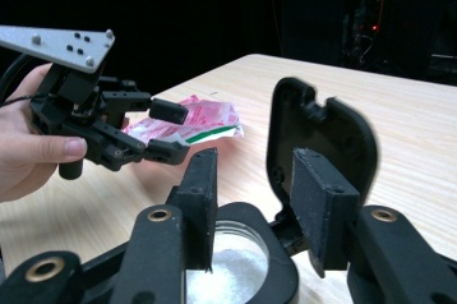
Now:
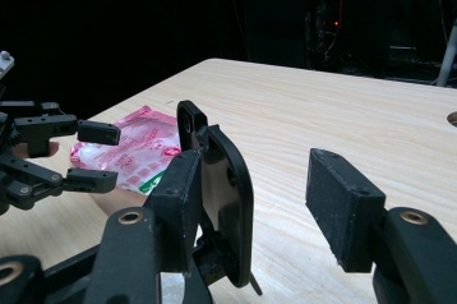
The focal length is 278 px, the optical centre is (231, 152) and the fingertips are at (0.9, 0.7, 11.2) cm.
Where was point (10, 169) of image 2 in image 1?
[104, 134]
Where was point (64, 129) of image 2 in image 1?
[139, 105]
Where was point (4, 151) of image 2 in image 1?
[97, 118]
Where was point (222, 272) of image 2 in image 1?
[304, 246]
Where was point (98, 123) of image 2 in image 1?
[169, 102]
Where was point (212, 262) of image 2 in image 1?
[293, 236]
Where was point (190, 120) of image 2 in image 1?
[297, 95]
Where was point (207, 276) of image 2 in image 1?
[289, 248]
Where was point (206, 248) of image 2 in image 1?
[284, 223]
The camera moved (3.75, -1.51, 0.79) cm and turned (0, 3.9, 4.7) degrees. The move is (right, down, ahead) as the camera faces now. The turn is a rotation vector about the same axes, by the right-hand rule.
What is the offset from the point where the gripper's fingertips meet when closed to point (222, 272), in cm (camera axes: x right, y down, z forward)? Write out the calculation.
Same point in image 1: (304, 246)
Lens distortion: small
With the camera's turn undone = (304, 246) rotated by (0, -3.9, -4.7) degrees = (291, 239)
Shift in x = 291 - 222 = 69 px
Pixels from centre = 291 - 231 = 60 px
Depth = (focal length · move right - pixels from centre · move ahead) / shift = (278 · 3.75 - 60 · 0.79) / 69 = (1042.5 - 47.4) / 69 = 995.1 / 69 = 14.4 cm
Right of the camera = (x - centre x) · depth / focal length = (222 - 231) · 14.4 / 278 = -0.5 cm
Down from the camera = (y - centre y) · depth / focal length = (272 - 152) · 14.4 / 278 = 6.2 cm
From the fingertips = (right, down, depth) - fingertips = (-0.5, 6.2, 14.4) - (0.9, 0.7, 11.2) = (-1.4, 5.5, 3.2) cm
Between the fingers? no
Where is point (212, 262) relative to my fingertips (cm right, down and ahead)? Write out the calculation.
Same point in image 1: (293, 236)
Lens distortion: small
With the camera's turn undone = (293, 236) rotated by (0, -3.9, -4.7) degrees = (280, 230)
Shift in x = 280 - 212 = 68 px
Pixels from centre = 280 - 231 = 49 px
Depth = (focal length · move right - pixels from centre · move ahead) / shift = (278 · 3.75 - 49 · 0.79) / 68 = (1042.5 - 38.71) / 68 = 1003.79 / 68 = 14.8 cm
Right of the camera = (x - centre x) · depth / focal length = (212 - 231) · 14.8 / 278 = -1.0 cm
Down from the camera = (y - centre y) · depth / focal length = (262 - 152) · 14.8 / 278 = 5.9 cm
From the fingertips = (right, down, depth) - fingertips = (-1.0, 5.9, 14.8) - (0.9, 0.7, 11.2) = (-1.9, 5.2, 3.6) cm
Between the fingers? no
